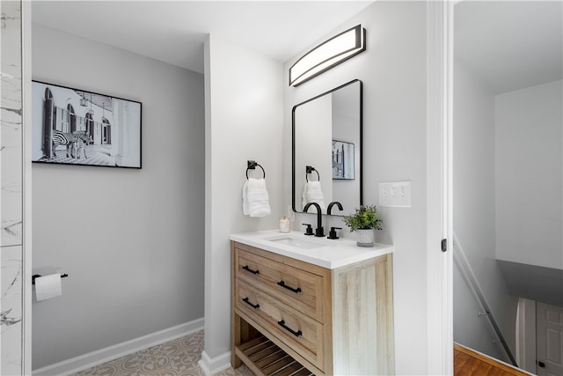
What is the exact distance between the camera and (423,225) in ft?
4.26

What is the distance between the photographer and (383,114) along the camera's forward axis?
1.48 m

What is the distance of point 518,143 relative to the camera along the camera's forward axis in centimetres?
303

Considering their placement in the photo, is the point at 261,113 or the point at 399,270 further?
the point at 261,113

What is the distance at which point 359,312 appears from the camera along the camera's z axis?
4.10 feet

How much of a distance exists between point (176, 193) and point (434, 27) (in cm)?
209

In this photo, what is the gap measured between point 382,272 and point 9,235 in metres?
1.51

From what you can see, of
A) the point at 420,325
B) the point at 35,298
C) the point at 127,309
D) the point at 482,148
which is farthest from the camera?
the point at 482,148

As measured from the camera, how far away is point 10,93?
774 mm

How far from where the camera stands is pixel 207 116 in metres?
1.86

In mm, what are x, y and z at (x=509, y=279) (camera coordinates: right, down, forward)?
(2855, 1144, 3248)

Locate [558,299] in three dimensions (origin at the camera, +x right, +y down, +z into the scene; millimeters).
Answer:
(3254, 1314, 3055)

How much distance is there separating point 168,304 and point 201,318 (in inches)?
13.5

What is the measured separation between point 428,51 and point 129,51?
6.85 feet

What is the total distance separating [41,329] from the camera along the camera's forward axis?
1659mm

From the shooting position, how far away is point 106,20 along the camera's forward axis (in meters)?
1.67

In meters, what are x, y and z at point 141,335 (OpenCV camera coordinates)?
(-1.10, 1.15, 2.04)

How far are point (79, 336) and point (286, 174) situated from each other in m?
1.87

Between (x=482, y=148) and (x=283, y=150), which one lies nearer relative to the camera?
(x=283, y=150)

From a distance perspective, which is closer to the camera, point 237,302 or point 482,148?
point 237,302

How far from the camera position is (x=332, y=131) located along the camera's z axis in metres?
1.76

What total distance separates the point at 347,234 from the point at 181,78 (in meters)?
1.91

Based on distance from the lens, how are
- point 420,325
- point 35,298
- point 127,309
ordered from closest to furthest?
point 420,325 → point 35,298 → point 127,309
